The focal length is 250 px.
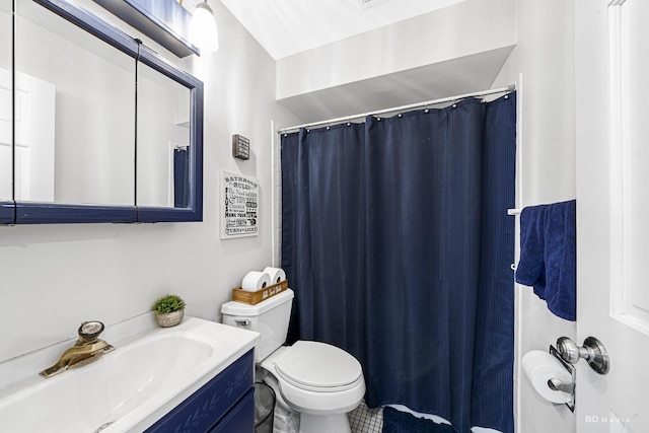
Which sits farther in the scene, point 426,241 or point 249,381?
point 426,241

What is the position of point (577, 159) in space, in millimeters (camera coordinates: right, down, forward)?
(564, -127, 567)

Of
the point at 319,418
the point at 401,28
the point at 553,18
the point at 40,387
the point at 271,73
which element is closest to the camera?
the point at 40,387

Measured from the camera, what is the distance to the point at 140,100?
943 mm

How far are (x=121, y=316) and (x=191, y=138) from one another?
28.6 inches

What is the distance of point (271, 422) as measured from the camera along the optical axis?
1.27m

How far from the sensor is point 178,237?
3.61 ft

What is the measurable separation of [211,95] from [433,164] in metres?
1.24

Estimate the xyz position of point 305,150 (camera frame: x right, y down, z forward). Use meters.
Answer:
(-0.13, -0.45, 1.75)

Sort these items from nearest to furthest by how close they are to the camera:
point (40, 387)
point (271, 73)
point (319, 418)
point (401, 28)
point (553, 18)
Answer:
1. point (40, 387)
2. point (553, 18)
3. point (319, 418)
4. point (401, 28)
5. point (271, 73)

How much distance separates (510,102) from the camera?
1.25 m

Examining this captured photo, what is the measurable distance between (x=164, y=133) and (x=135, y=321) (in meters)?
0.73

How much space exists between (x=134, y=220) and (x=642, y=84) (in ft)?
4.11

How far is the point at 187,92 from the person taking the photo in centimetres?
108

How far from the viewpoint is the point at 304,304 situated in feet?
5.64

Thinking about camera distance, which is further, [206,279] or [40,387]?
[206,279]

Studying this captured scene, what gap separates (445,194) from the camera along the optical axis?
1407 millimetres

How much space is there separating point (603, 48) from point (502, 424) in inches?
64.4

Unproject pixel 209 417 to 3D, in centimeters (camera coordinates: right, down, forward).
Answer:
(-33, 57, 72)

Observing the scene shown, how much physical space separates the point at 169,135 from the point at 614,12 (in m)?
1.29

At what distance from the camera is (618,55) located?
17.8 inches

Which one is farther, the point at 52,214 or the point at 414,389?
the point at 414,389

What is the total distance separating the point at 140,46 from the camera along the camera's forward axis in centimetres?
90
